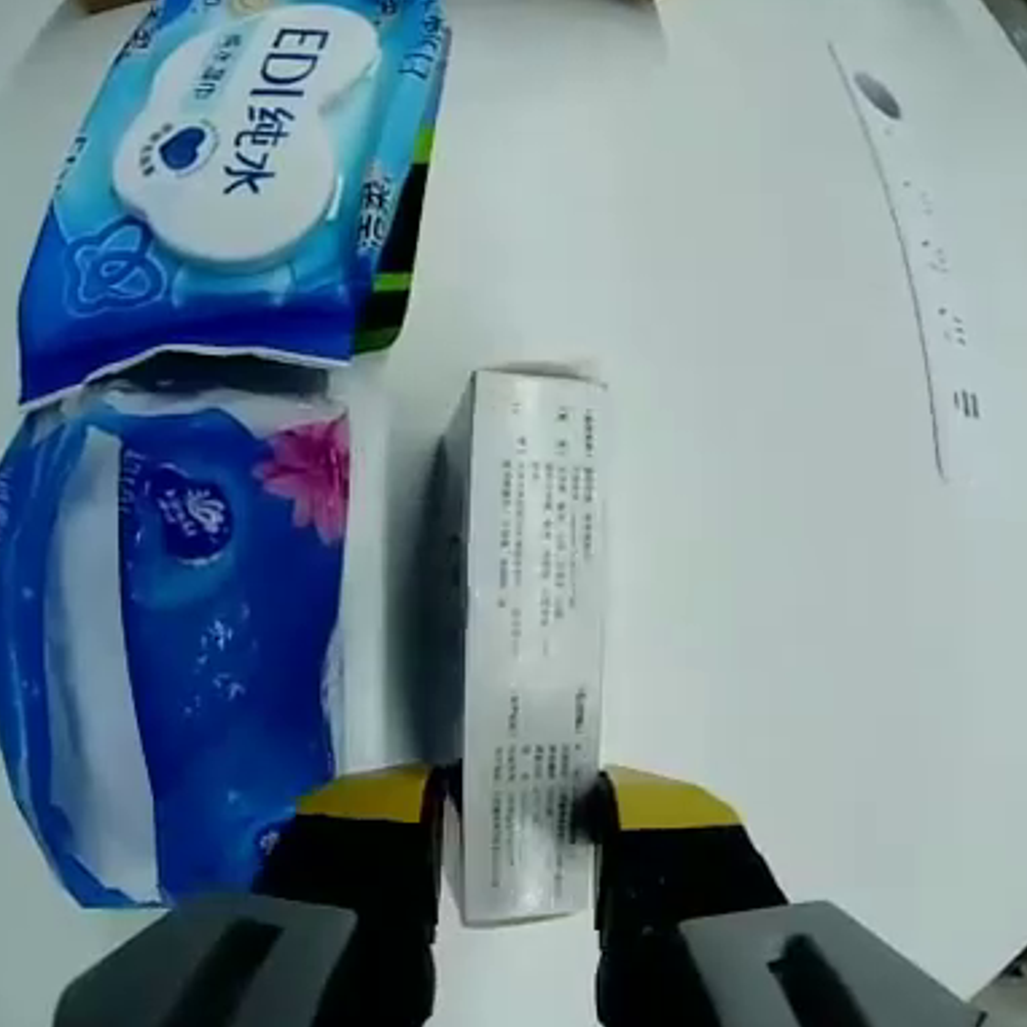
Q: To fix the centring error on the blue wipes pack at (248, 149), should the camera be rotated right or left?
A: Left
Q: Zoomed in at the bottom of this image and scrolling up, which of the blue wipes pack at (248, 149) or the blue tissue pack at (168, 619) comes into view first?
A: The blue tissue pack
